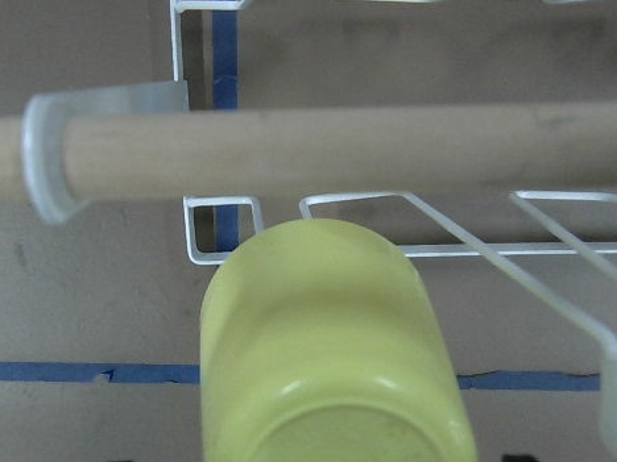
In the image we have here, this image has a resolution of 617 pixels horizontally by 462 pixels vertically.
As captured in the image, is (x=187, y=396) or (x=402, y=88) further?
(x=187, y=396)

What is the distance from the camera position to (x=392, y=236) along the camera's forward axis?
0.275 metres

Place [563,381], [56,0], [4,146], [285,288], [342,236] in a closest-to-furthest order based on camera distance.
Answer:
1. [4,146]
2. [285,288]
3. [342,236]
4. [56,0]
5. [563,381]

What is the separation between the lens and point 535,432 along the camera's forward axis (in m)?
0.303

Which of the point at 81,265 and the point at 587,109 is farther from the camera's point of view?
the point at 81,265

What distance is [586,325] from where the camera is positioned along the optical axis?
29.1 centimetres

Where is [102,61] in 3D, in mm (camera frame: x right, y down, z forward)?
(-86, -71, 252)

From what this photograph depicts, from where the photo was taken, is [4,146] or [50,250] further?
[50,250]

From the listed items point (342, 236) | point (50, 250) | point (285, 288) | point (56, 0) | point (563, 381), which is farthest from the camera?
point (563, 381)

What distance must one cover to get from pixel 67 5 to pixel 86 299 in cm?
12.7

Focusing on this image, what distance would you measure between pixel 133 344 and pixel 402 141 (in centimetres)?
22.4

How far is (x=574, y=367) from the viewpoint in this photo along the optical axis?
0.969 ft

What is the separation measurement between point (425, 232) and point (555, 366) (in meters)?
0.093

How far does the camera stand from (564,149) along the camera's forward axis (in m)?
0.092

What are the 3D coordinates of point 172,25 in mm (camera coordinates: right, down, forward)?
(-54, -82, 243)

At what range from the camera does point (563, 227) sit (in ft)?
0.911

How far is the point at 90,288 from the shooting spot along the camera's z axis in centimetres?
27.5

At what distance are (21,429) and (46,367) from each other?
0.037 metres

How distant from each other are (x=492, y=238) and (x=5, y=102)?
21.9cm

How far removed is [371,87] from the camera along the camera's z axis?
26.0cm

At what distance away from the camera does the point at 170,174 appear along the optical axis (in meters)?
0.089

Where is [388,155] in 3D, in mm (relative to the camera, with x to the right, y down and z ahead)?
(12, -11, 91)

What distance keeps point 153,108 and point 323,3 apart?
81mm
